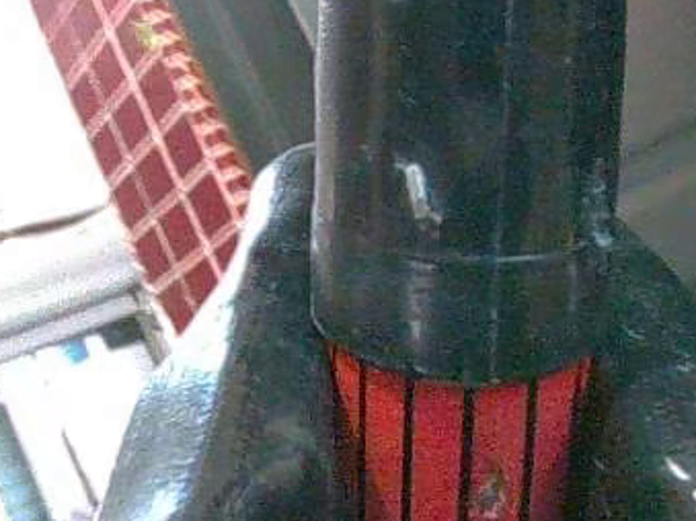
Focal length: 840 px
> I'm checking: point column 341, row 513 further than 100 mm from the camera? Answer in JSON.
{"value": false}
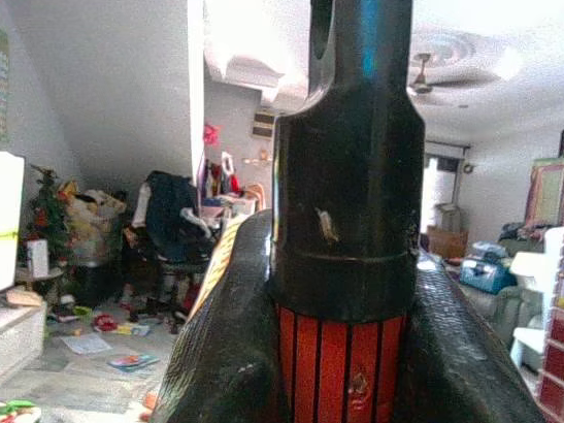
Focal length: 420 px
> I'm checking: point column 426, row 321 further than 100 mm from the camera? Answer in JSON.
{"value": false}
